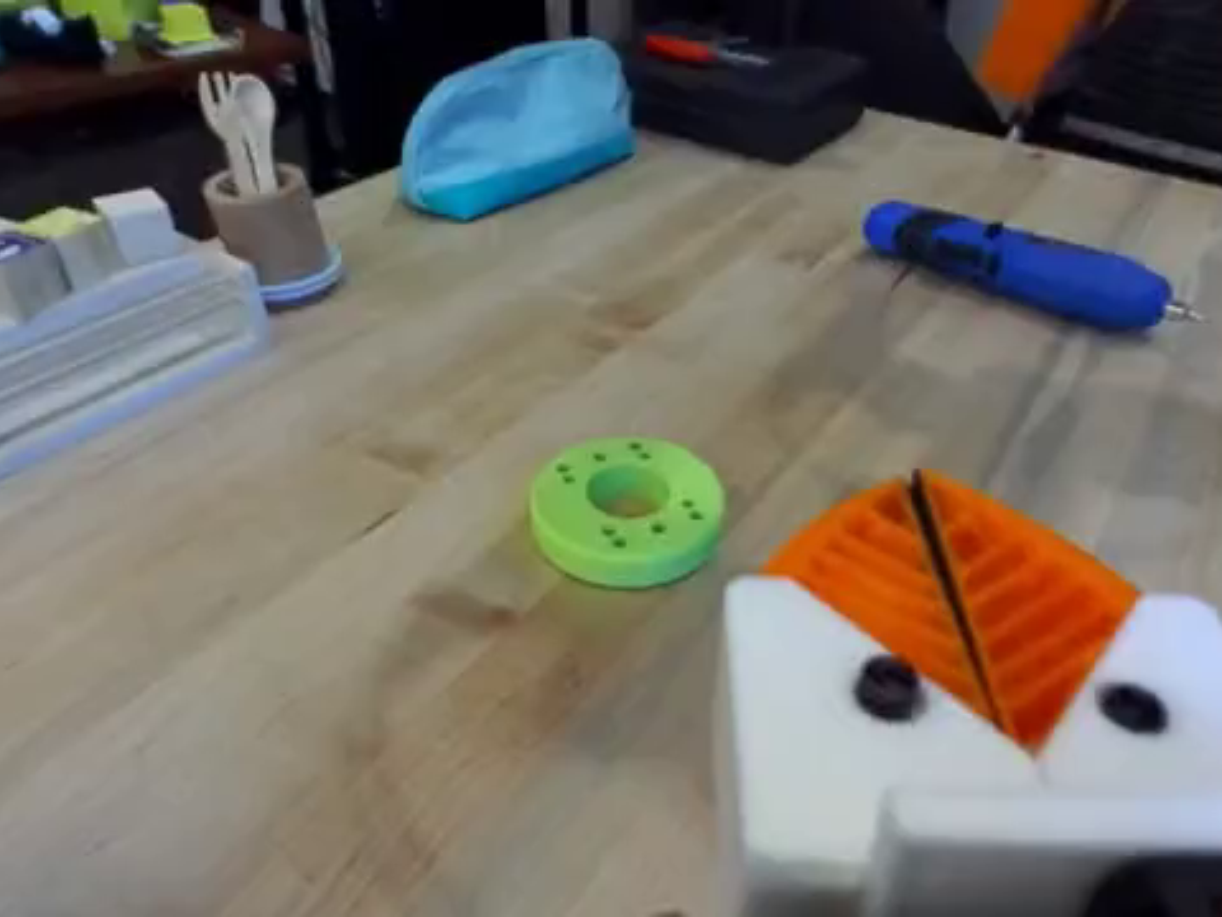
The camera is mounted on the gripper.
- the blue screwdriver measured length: 23.0 centimeters
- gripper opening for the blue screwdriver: 4.5 centimeters
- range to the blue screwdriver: 60.1 centimeters
